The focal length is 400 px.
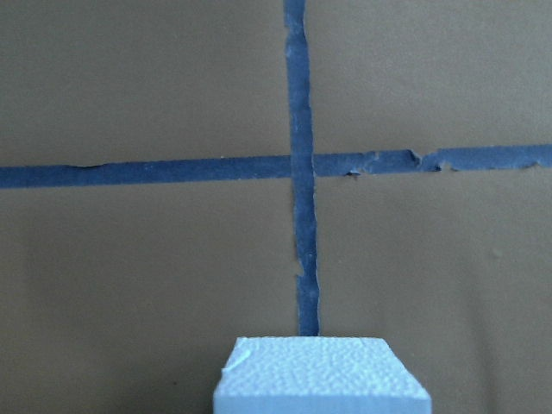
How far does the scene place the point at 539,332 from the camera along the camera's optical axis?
0.17 metres

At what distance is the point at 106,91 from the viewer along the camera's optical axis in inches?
7.03

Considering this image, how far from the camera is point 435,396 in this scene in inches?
6.57

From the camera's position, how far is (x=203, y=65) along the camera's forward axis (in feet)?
0.58

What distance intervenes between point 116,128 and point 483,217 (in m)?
0.16

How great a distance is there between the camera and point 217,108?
0.578 ft

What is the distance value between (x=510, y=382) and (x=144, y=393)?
6.10 inches

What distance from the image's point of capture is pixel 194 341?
172mm

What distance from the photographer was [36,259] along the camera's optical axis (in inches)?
6.96

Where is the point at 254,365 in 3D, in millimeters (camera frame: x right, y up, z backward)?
(-7, -50, -125)

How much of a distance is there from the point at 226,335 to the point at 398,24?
15.4 cm

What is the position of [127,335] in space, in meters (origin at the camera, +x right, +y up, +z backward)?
(-0.065, -0.056, -0.174)

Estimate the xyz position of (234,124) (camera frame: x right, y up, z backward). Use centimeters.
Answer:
(-1.9, 3.6, -17.6)

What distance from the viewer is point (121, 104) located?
0.584 feet

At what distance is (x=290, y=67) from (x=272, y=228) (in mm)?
71

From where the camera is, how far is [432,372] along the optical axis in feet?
0.55

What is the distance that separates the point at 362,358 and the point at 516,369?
0.266ft

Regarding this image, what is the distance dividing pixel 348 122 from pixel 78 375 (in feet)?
0.53
